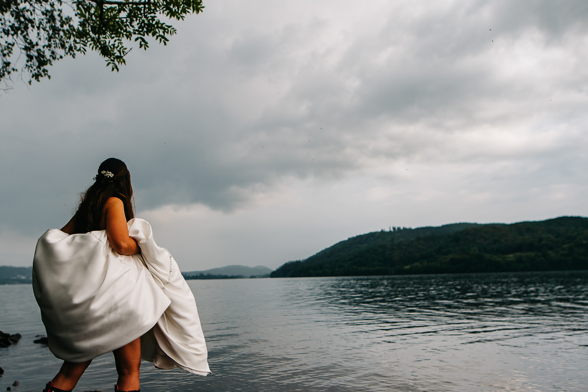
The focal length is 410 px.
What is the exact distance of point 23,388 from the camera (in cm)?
822

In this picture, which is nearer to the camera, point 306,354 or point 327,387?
point 327,387

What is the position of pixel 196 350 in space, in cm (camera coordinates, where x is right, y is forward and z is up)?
(-122, 485, -193)

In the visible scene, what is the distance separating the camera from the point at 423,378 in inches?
371

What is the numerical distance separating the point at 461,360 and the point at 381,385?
4.27 m

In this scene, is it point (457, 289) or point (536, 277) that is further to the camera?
point (536, 277)

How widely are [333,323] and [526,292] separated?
33071 millimetres

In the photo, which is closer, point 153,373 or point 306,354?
point 153,373

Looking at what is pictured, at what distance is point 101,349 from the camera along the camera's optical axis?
13.4ft

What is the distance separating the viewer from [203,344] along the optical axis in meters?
4.97

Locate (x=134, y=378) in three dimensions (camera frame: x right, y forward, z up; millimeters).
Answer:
(-1836, 4384, -2105)

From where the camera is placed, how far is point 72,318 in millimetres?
4047

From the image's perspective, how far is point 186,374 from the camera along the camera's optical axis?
9620 mm

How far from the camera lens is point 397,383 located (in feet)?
29.2

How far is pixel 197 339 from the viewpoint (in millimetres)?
4894

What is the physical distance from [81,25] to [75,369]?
36.2ft

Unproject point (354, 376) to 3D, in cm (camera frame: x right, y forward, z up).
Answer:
(141, 958, -437)

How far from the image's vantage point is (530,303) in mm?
33019

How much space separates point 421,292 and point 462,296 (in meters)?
9.51

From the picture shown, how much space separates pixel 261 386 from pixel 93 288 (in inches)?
220

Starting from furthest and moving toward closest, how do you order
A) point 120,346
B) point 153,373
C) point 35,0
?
point 35,0, point 153,373, point 120,346

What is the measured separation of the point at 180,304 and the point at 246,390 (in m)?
4.33

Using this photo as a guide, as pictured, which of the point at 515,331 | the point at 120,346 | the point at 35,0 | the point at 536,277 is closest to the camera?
the point at 120,346
